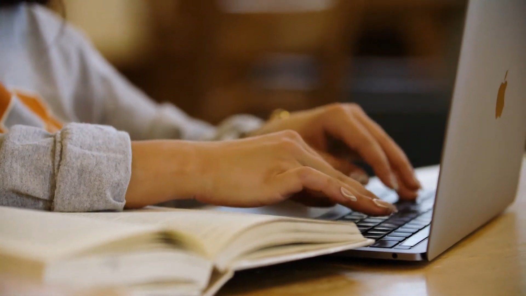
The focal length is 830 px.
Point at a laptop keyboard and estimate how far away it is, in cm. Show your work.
Position in the image: (397, 222)
Opposite edges: (339, 219), (431, 215)
Span in the image = sqrt((431 - 339)^2 + (219 - 215)^2) = 92 px
Real span: about 7.8 cm
Distance from the camera = focal length * real span / span in the image = 830 * 7.8 / 92 = 70.4 cm
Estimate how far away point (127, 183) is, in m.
0.65
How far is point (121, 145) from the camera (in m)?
0.67
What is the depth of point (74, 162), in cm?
63.7
